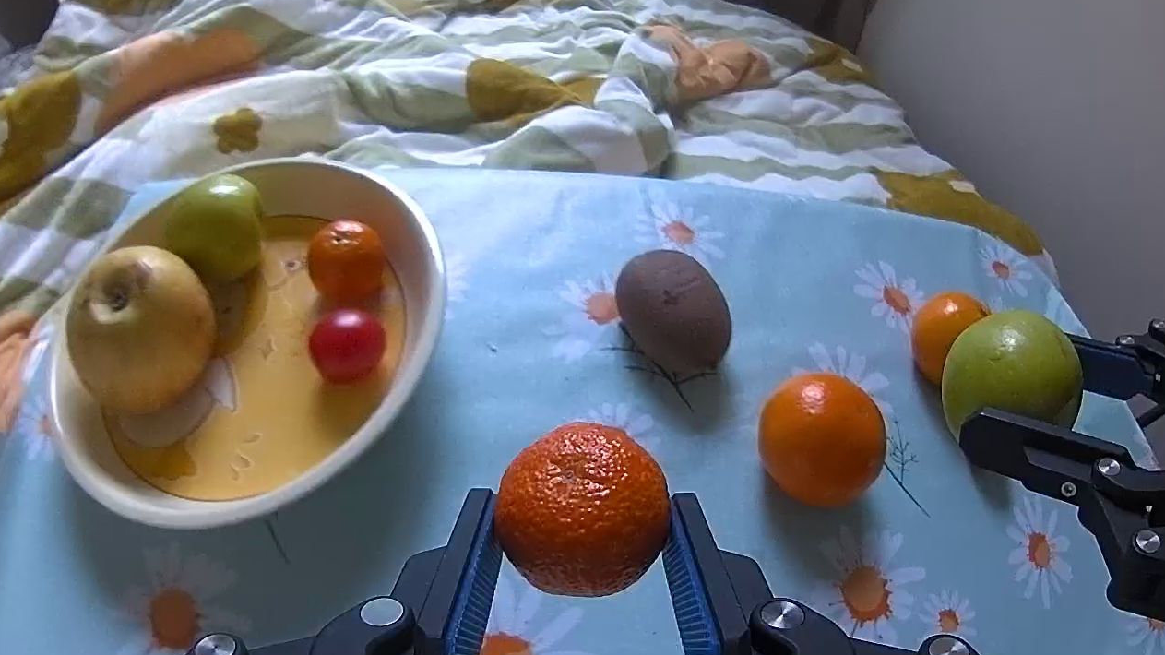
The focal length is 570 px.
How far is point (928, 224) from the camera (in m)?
0.382
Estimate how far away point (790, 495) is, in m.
0.221
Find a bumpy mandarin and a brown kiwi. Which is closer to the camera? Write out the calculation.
Bumpy mandarin: pixel (581, 508), depth ≈ 10.2 cm
Brown kiwi: pixel (673, 310), depth ≈ 24.3 cm
Compare the depths: 10.2 < 24.3
Closer: bumpy mandarin
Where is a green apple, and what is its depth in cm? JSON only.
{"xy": [217, 227], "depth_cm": 21.5}
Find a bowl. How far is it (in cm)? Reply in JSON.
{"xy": [422, 241], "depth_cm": 24.1}
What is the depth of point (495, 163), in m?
0.500
